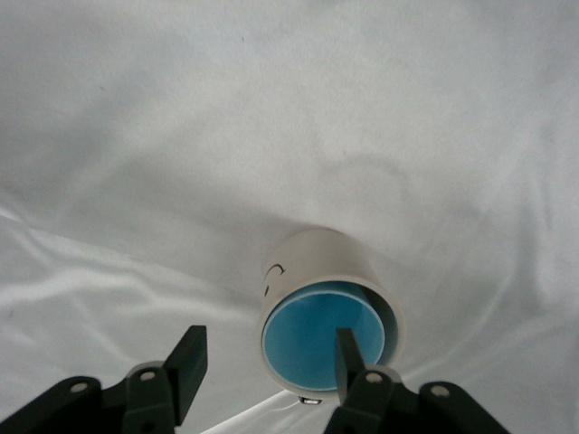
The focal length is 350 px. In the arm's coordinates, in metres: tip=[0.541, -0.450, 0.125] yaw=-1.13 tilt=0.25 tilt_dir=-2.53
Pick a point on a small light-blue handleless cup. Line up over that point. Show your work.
Small light-blue handleless cup: at (320, 336)
Spot straight below the gripper: (271, 307)
Gap right in the picture ≈ 0.033 m
Gap up in the picture ≈ -0.053 m
Picture right, in the arm's axes = (cos(yaw), sin(yaw)) = (cos(-1.13), sin(-1.13)) = (0.427, -0.904)
Picture up, in the arm's axes = (-sin(yaw), cos(yaw)) = (0.904, 0.427)
Move = gap right × picture right + gap up × picture up = 0.033 × (0.427, -0.904) + (-0.053) × (0.904, 0.427) = (-0.034, -0.052) m
Target = tip + move = (0.541, -0.450) + (-0.034, -0.052) = (0.507, -0.502) m
Distance to move = √((-0.034)² + (-0.052)²) = 0.062 m
Lined up already (within 0.02 m)? 0.062 ≥ 0.02, so no
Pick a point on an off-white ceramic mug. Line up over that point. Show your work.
Off-white ceramic mug: at (318, 263)
Spot straight below the gripper: (271, 307)
Gap right in the picture ≈ 0.030 m
Gap up in the picture ≈ 0.017 m
Picture right, in the arm's axes = (cos(yaw), sin(yaw)) = (cos(-1.13), sin(-1.13)) = (0.427, -0.904)
Picture up, in the arm's axes = (-sin(yaw), cos(yaw)) = (0.904, 0.427)
Move = gap right × picture right + gap up × picture up = 0.030 × (0.427, -0.904) + 0.017 × (0.904, 0.427) = (0.028, -0.020) m
Target = tip + move = (0.541, -0.450) + (0.028, -0.020) = (0.569, -0.470) m
Distance to move = √(0.028² + (-0.020)²) = 0.034 m
Lined up already (within 0.02 m)? 0.034 ≥ 0.02, so no
